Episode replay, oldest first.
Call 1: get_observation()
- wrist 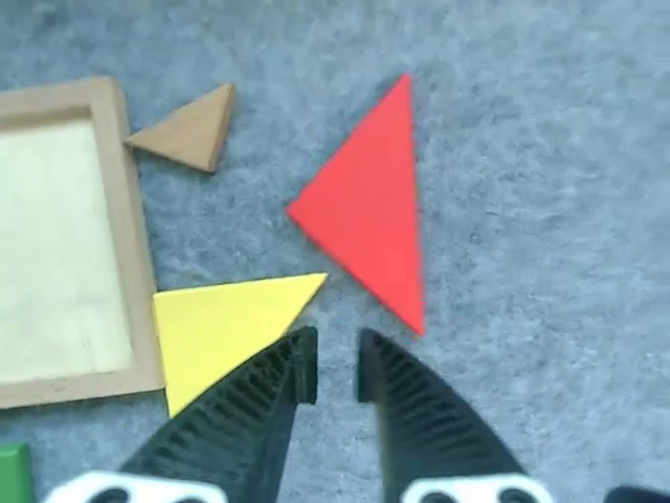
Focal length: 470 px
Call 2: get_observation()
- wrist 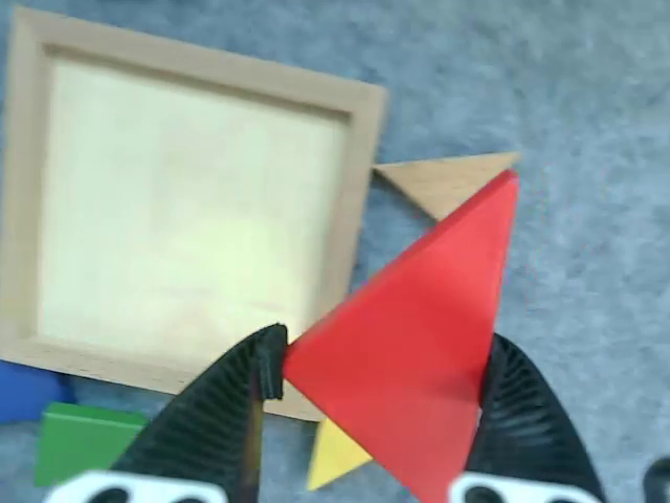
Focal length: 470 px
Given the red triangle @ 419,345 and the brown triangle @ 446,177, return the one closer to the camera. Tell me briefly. The red triangle, by the look of it.
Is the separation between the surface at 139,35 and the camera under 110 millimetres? No
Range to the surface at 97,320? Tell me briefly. Looks like 173 millimetres.
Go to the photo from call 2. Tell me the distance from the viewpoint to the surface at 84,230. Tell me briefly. Depth: 170 millimetres.
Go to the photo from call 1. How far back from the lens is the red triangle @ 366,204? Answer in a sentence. I'd say 170 millimetres.
